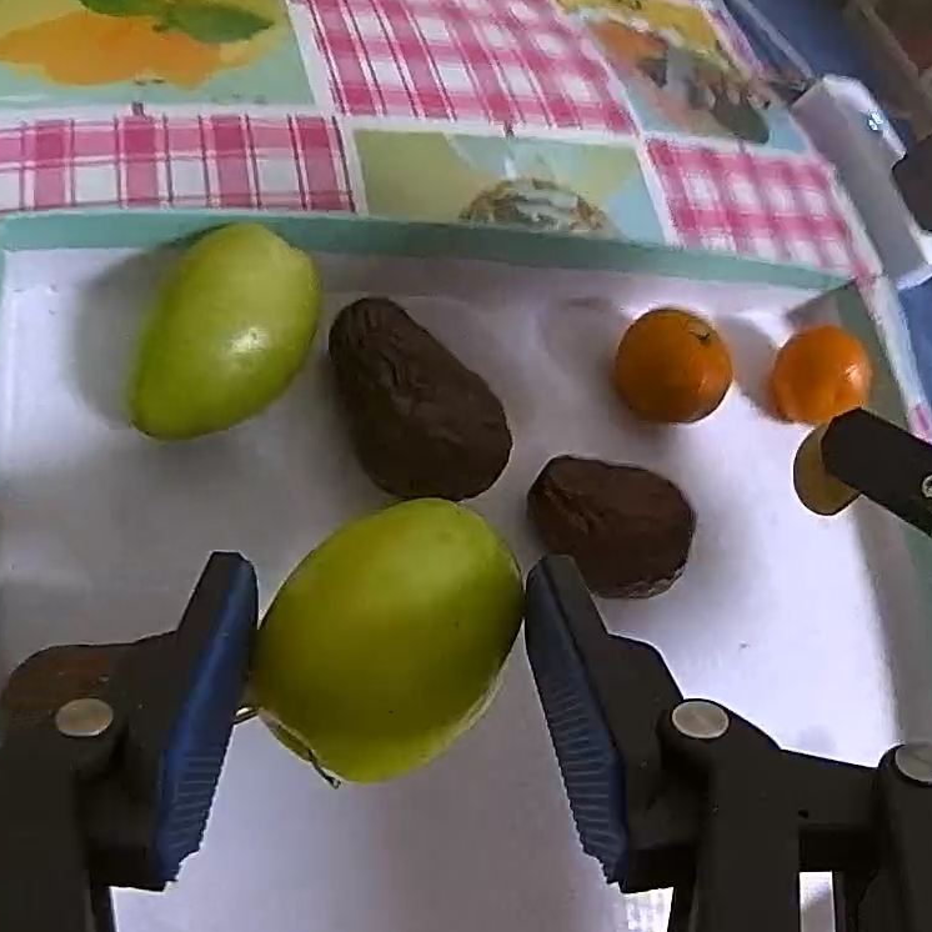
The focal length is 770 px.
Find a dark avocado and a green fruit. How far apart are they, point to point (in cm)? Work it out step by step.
Dark avocado: at (420, 400), depth ≈ 17.0 cm
Green fruit: at (389, 641), depth ≈ 10.0 cm
Difference across the image ≈ 3.1 cm
Depth difference = 17.0 − 10.0 = 7.0 cm
Total distance = √(difference across the image² + depth difference²) = √(3.1² + 7.0²) = 7.7 cm
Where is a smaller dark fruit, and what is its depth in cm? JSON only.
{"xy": [614, 525], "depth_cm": 17.8}
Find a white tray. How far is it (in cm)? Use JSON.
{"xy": [807, 616], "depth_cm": 21.6}
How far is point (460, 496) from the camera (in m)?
0.17
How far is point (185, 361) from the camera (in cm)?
15.4
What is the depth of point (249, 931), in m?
0.13
